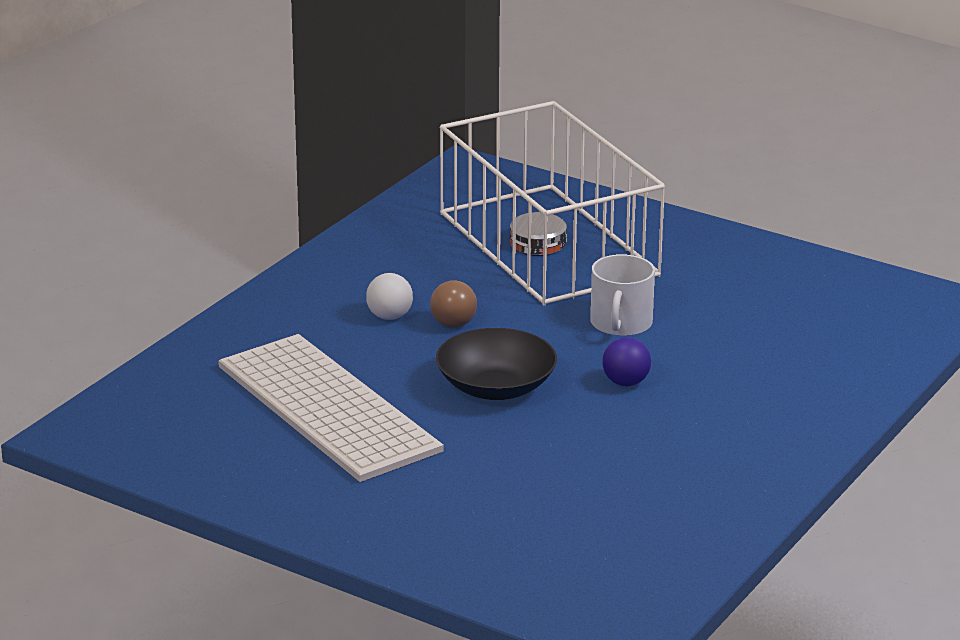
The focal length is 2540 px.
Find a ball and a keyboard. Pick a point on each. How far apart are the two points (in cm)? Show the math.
Ball: pixel (626, 361), depth ≈ 343.4 cm
Keyboard: pixel (331, 407), depth ≈ 338.9 cm
Offset across the image ≈ 40.0 cm
Depth offset = 343.4 − 338.9 = 4.5 cm
Total distance = √(offset across the image² + depth offset²) = √(40.0² + 4.5²) = 40.3 cm
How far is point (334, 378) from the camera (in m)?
3.456
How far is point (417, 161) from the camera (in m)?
4.900
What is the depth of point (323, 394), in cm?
342.1
